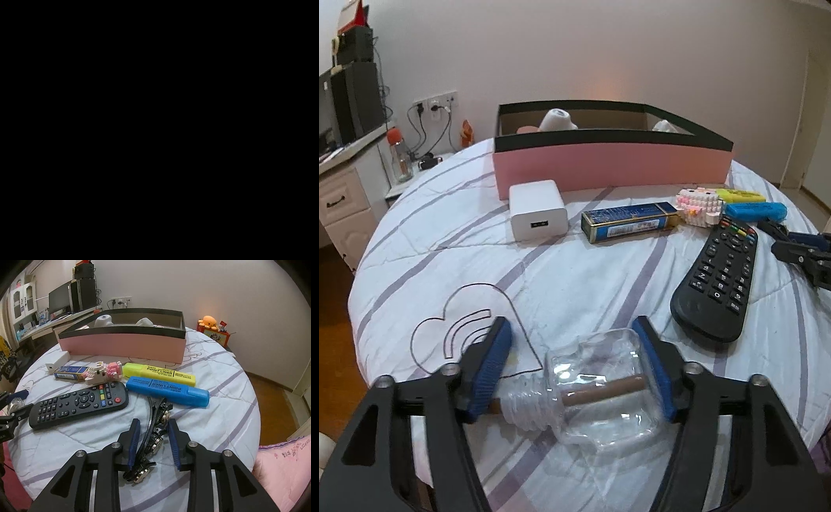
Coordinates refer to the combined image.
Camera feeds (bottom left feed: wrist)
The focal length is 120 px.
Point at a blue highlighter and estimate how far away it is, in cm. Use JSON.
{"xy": [169, 393], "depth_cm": 13.3}
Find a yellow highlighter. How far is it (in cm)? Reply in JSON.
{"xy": [161, 374], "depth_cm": 15.7}
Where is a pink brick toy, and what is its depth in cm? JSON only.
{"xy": [103, 374], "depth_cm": 14.3}
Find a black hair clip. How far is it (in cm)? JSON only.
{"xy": [155, 434], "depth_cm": 10.6}
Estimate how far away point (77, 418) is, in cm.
11.6
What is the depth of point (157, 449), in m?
0.099
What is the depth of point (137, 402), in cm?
13.8
